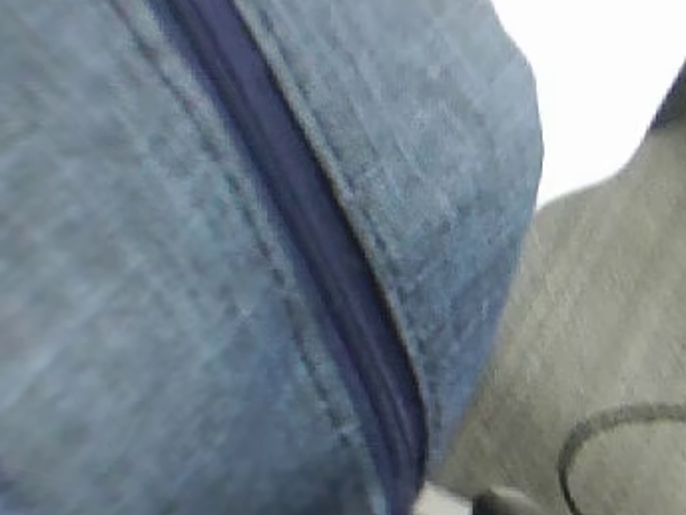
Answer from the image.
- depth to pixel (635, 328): 128 cm
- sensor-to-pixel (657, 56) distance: 39 cm
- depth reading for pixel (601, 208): 129 cm
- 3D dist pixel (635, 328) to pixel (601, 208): 16 cm
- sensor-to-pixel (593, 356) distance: 125 cm
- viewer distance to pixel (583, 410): 123 cm
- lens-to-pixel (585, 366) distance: 124 cm
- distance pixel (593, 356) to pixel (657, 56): 90 cm
